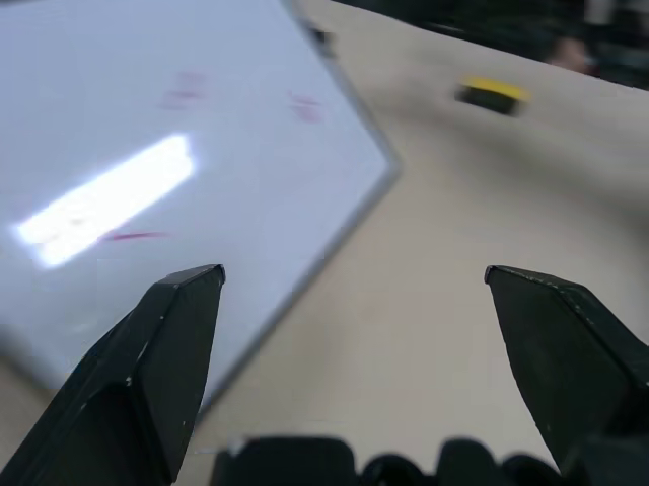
[INFO] camera range to the spot at x=46, y=223: 15.1 cm
[INFO] more distant: the spot at x=491, y=105 or the spot at x=23, y=326: The spot at x=491, y=105
[INFO] the spot at x=566, y=293 vs the spot at x=350, y=173 farther: The spot at x=350, y=173
[INFO] 3D dist the spot at x=268, y=313 to the spot at x=566, y=293: 15.5 cm
[INFO] the spot at x=135, y=351 depth from viewpoint: 6.2 cm
[INFO] the spot at x=268, y=313 depth (from camera): 20.8 cm
